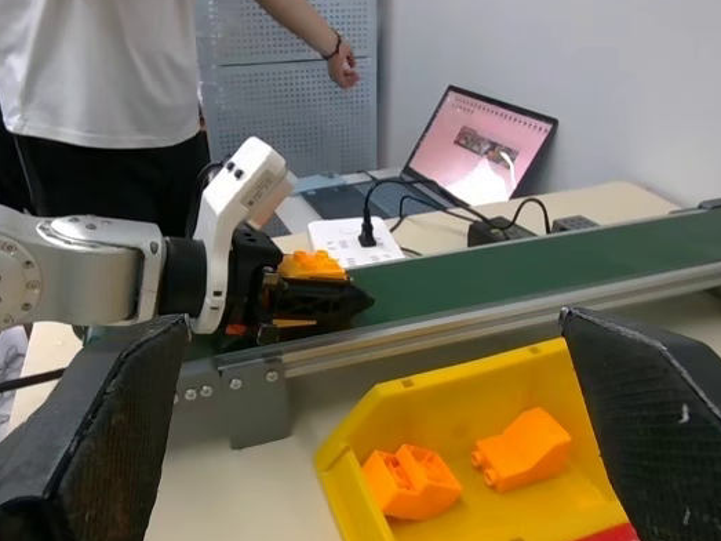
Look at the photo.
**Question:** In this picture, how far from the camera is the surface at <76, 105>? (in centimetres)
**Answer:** The depth is 82.9 cm.

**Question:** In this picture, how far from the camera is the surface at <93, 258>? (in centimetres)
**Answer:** The depth is 26.4 cm.

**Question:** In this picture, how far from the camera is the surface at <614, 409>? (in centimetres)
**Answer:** The depth is 8.8 cm.

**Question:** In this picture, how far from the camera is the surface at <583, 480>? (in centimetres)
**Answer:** The depth is 34.2 cm.

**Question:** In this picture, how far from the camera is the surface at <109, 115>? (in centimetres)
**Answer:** The depth is 84.7 cm.

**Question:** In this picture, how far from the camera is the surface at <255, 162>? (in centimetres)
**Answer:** The depth is 28.9 cm.

